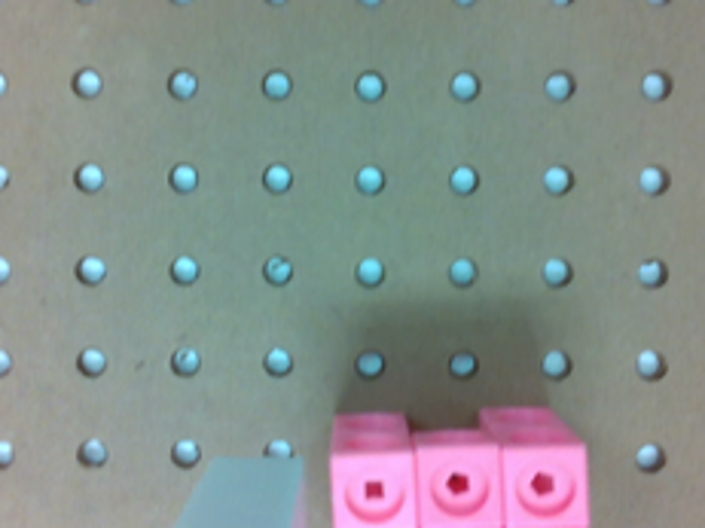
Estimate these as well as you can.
- Where in the image can you see a pink block? If something is missing from the image, reply "NOT_FOUND".
- (459, 514)
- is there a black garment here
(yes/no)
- No.
- Distance, the point at (383, 456) to the point at (538, 10)?
- Around 12.3 cm.
- Estimate depth: the point at (16, 425).
- Around 25.4 cm.
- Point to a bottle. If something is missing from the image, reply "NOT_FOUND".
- NOT_FOUND
